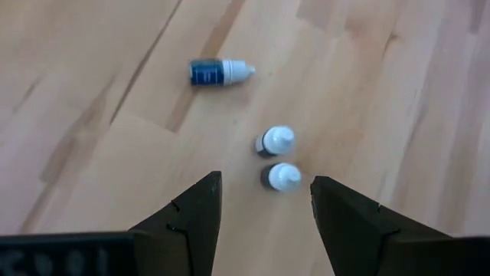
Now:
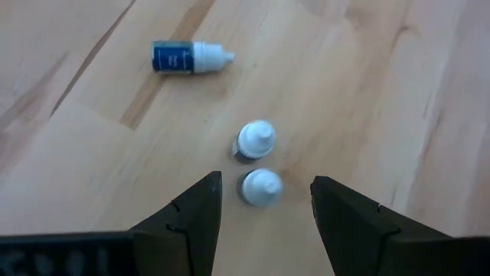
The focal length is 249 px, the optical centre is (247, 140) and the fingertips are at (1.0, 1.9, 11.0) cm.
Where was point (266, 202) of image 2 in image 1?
[290, 188]
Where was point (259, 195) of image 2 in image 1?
[285, 183]
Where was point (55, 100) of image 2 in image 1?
[111, 112]
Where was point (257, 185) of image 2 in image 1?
[283, 175]
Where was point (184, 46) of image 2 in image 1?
[216, 64]
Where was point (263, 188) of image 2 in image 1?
[288, 177]
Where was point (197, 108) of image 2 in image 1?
[226, 114]
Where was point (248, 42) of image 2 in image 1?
[264, 55]
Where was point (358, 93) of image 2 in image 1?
[356, 94]
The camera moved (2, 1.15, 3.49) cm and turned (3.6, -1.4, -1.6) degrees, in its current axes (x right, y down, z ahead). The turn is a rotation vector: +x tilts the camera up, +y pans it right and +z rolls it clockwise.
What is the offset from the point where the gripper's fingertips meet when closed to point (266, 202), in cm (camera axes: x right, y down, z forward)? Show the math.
Same point in image 1: (290, 188)
Lens distortion: small
Without the rotation = (290, 188) rotated by (-3.6, 1.4, 1.6) degrees = (295, 206)
Disparity in x = 295 - 266 = 29 px
Pixels from centre = 295 - 247 = 48 px
Depth = (focal length × move right - pixels from centre × move ahead) / disparity = (249 × 2 - 48 × 3.49) / 29 = (498 - 167.52) / 29 = 330.48 / 29 = 11.4 cm
Right of the camera = (x - centre x) × depth / focal length = (266 - 247) × 11.4 / 249 = 0.9 cm
Down from the camera = (y - centre y) × depth / focal length = (202 - 140) × 11.4 / 249 = 2.8 cm
From the fingertips = (right, down, depth) - fingertips = (0.9, 2.8, 11.4) - (1.0, 1.9, 11.0) = (-0.1, 0.9, 0.4) cm
Between the fingers? maybe
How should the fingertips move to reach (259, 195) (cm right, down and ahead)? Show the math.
Same point in image 1: (285, 183)
Lens distortion: small
Without the rotation = (285, 183) rotated by (-3.6, 1.4, 1.6) degrees = (290, 201)
Disparity in x = 290 - 259 = 31 px
Pixels from centre = 290 - 247 = 43 px
Depth = (focal length × move right - pixels from centre × move ahead) / disparity = (249 × 2 - 43 × 3.49) / 31 = (498 - 150.07) / 31 = 347.93 / 31 = 11.2 cm
Right of the camera = (x - centre x) × depth / focal length = (259 - 247) × 11.2 / 249 = 0.5 cm
Down from the camera = (y - centre y) × depth / focal length = (195 - 140) × 11.2 / 249 = 2.5 cm
From the fingertips = (right, down, depth) - fingertips = (0.5, 2.5, 11.2) - (1.0, 1.9, 11.0) = (-0.5, 0.6, 0.2) cm
Between the fingers? yes
